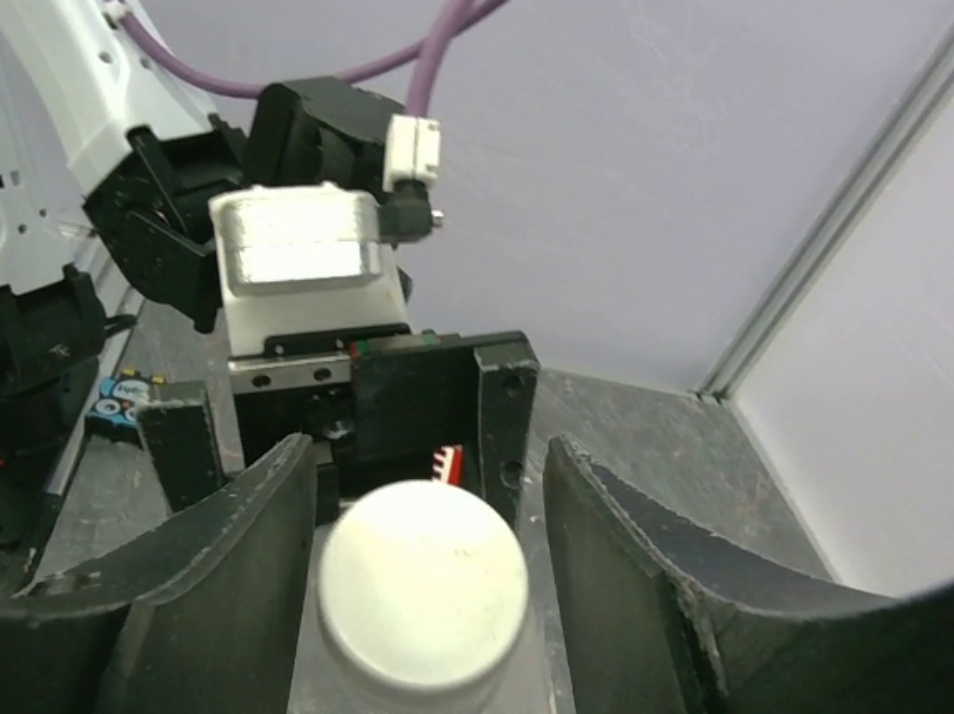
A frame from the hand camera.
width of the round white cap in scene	4 cm
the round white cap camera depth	13 cm
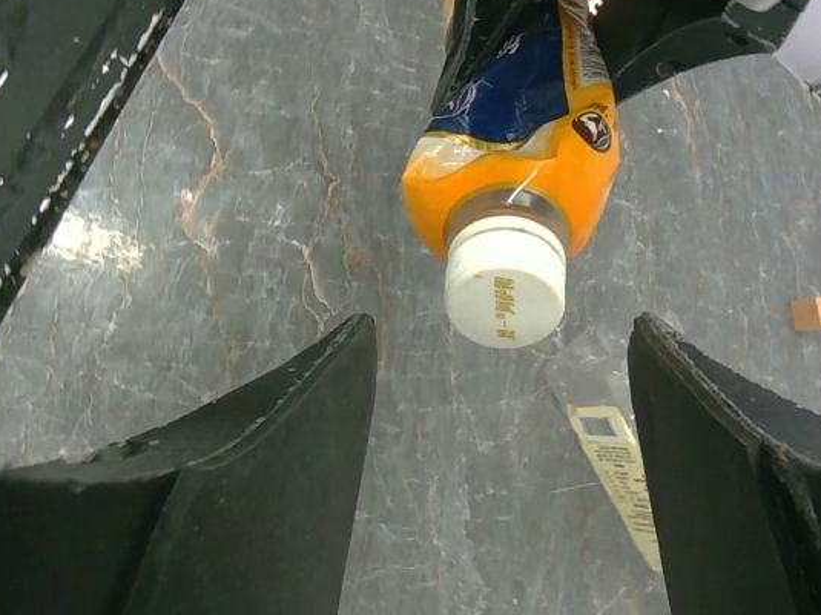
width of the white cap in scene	3 cm
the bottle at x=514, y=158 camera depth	18 cm
